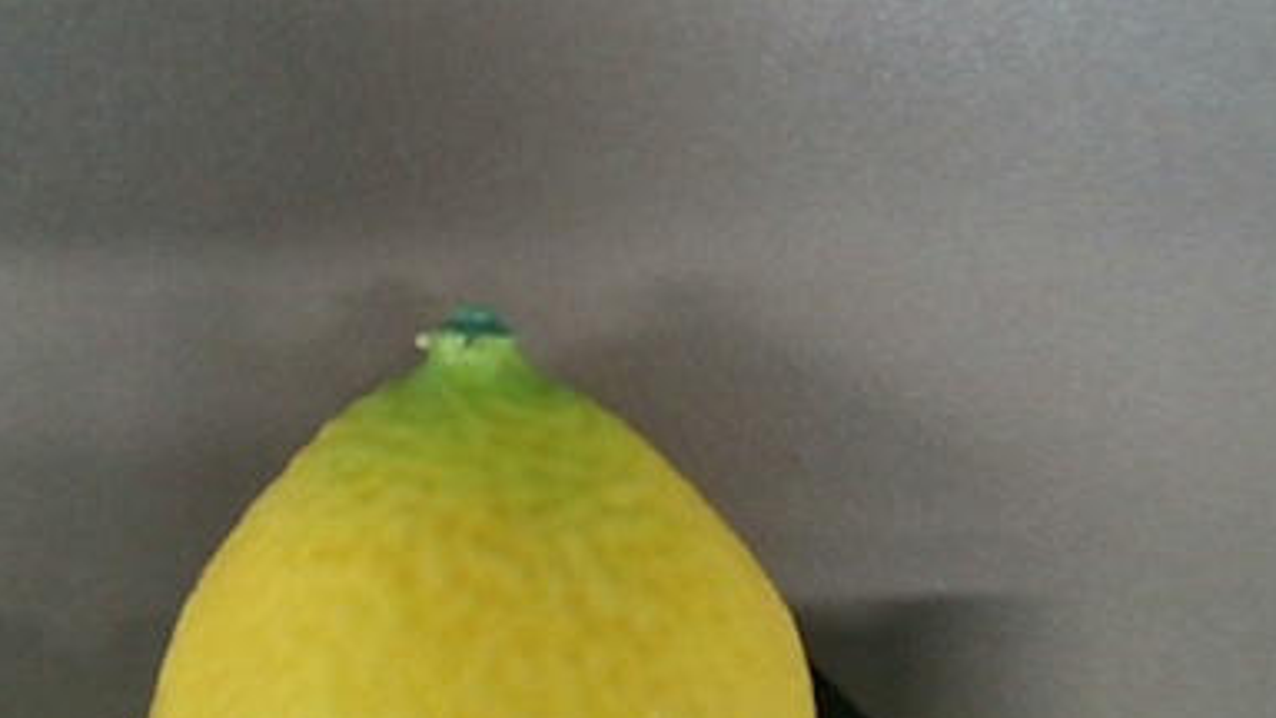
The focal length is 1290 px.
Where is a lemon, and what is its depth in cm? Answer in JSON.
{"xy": [486, 709], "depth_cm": 9.3}
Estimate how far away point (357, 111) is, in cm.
13.8
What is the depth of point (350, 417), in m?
0.12
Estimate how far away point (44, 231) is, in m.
0.14
